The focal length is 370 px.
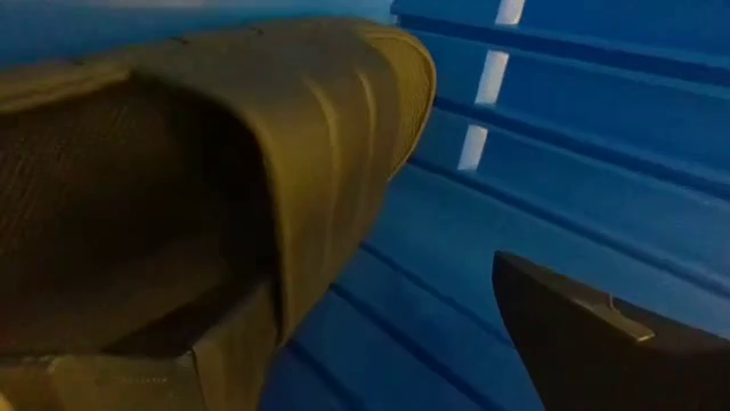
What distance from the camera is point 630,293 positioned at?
0.138 m

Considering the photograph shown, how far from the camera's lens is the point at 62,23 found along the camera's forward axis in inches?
3.72

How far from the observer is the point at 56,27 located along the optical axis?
0.094 metres

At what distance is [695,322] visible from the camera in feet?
0.418

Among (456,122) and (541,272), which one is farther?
(456,122)

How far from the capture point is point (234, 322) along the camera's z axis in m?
0.069

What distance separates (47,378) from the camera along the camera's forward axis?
0.111ft

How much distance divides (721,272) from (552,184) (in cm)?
5.8

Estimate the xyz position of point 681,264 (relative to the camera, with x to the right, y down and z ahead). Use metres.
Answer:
(0.109, 0.020, 0.126)

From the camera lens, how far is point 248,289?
0.079m

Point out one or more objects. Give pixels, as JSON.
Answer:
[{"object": "slide", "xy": [229, 150]}]

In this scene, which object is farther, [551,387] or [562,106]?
[562,106]

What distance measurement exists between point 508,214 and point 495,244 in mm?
16

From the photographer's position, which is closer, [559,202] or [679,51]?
[679,51]

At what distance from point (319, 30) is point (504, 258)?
3.63 inches

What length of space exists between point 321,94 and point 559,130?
0.310ft

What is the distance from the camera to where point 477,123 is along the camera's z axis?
15.8 centimetres

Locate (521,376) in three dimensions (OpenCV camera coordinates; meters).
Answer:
(0.066, 0.072, 0.154)
